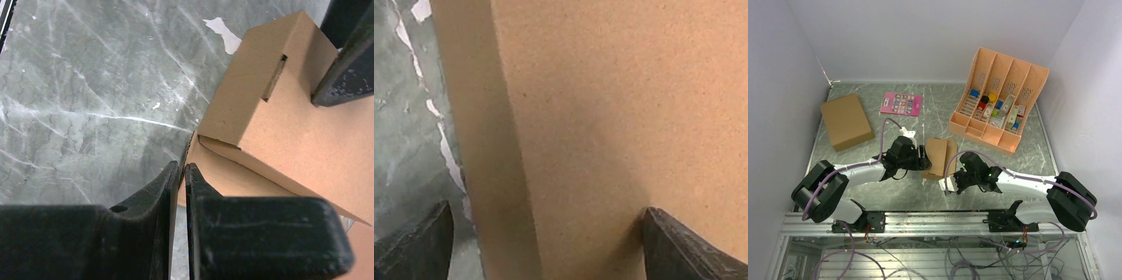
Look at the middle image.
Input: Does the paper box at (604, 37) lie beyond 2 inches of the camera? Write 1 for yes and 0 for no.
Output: 1
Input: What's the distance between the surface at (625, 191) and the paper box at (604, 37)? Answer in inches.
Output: 1.7
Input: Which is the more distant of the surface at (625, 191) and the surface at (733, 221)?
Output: surface at (733, 221)
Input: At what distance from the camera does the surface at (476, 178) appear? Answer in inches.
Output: 6.3
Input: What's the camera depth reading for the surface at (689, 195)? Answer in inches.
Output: 6.2
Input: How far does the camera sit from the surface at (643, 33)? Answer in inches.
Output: 5.5
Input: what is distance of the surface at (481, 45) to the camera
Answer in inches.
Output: 5.1
